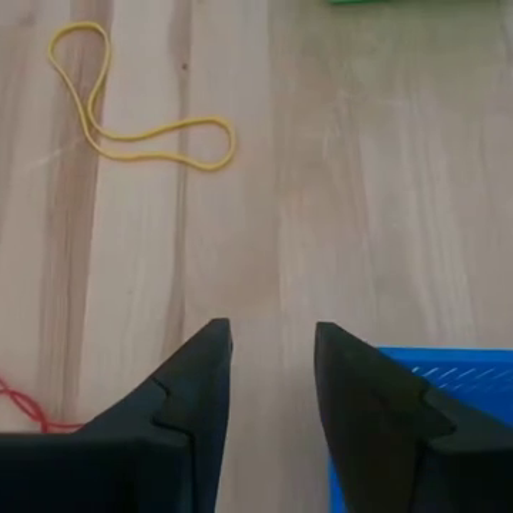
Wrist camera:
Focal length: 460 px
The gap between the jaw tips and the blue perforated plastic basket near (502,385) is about thirteen centimetres.
